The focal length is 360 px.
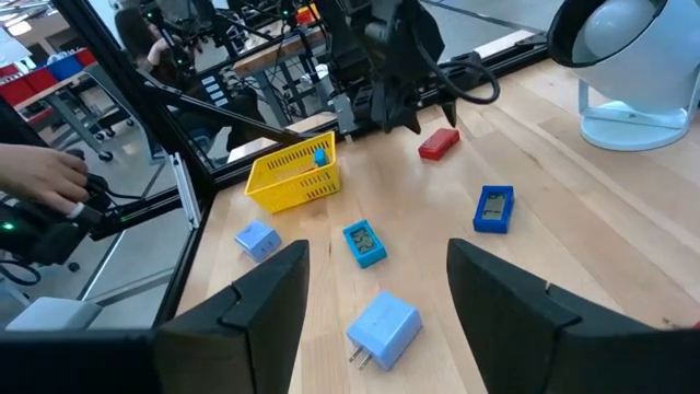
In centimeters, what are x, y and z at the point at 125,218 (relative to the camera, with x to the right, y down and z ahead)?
(-47.8, 4.9, 75.2)

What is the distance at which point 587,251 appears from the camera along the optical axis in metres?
0.331

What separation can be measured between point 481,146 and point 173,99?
1.732 ft

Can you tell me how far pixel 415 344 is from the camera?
322 mm

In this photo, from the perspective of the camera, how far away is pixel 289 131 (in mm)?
696

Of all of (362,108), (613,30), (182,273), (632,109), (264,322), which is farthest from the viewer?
(362,108)

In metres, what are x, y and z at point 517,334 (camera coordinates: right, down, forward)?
(0.034, 0.028, 0.070)

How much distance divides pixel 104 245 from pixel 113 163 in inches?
68.52

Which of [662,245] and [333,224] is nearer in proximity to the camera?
[662,245]

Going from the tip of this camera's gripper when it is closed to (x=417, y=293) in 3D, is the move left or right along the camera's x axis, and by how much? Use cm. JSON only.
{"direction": "right", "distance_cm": 5.9}

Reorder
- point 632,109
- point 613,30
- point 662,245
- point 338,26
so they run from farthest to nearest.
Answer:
1. point 338,26
2. point 632,109
3. point 613,30
4. point 662,245

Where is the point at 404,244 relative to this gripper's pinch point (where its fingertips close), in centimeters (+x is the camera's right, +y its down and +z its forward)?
(5.5, 4.0, 31.6)

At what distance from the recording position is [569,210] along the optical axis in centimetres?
37.4

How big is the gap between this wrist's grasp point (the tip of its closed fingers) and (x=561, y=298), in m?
0.051

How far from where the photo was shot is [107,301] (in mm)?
2075

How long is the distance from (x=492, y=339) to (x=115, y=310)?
2.403 metres

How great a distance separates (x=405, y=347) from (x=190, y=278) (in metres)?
0.355

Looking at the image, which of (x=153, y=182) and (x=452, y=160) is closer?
(x=452, y=160)

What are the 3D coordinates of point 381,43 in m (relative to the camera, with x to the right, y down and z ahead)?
(0.033, -0.155, 0.359)

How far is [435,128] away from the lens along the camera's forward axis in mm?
607

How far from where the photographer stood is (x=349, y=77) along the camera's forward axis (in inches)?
25.23

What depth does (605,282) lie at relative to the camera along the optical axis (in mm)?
302

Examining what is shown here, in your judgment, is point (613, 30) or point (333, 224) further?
point (333, 224)

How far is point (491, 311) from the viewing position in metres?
0.080

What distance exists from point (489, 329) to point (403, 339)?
10.01 inches

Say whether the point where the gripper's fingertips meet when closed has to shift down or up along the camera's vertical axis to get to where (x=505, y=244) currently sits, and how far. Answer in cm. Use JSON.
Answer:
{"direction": "down", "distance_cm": 3.3}

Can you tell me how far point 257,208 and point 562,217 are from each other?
0.457 meters
